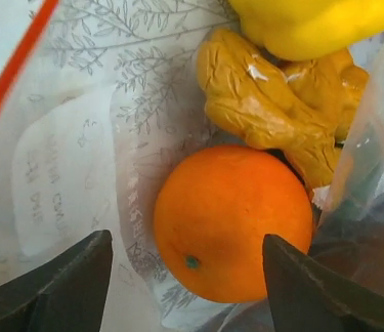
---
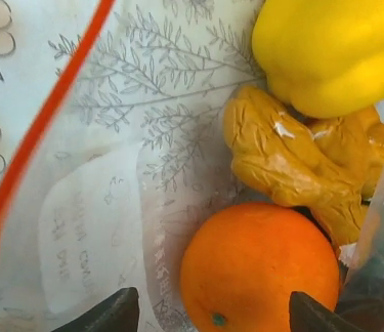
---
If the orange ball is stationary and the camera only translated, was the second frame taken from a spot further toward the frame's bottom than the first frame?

no

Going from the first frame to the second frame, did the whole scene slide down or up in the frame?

down

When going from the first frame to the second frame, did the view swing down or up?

up

